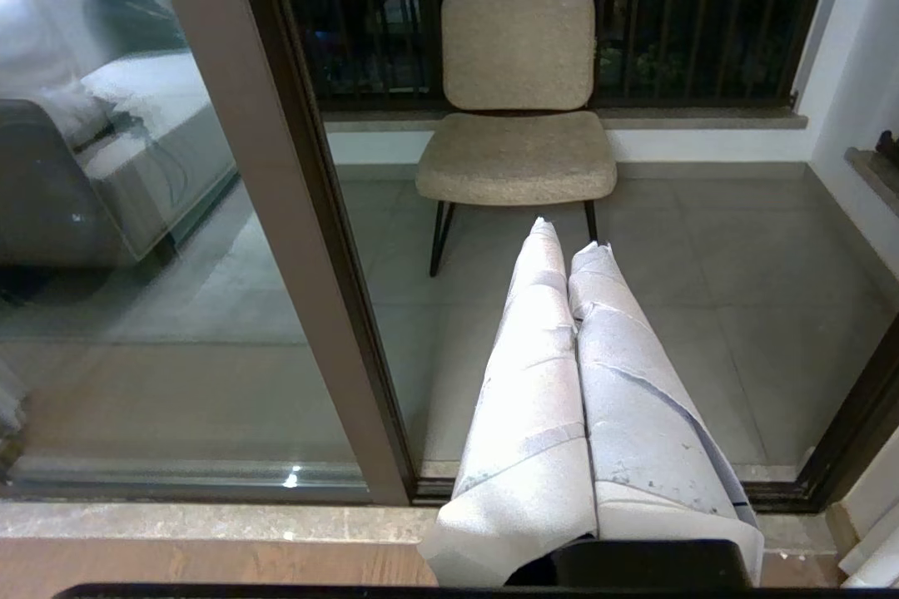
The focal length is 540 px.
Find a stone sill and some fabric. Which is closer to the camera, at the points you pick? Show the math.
Stone sill: pixel (620, 117), depth: about 210.6 cm
Fabric: pixel (516, 42), depth: about 180.0 cm
Comparison: 180.0 < 210.6
Closer to the camera: fabric
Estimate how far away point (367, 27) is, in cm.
203.1
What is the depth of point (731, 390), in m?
1.49
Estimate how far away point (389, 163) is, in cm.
225.9
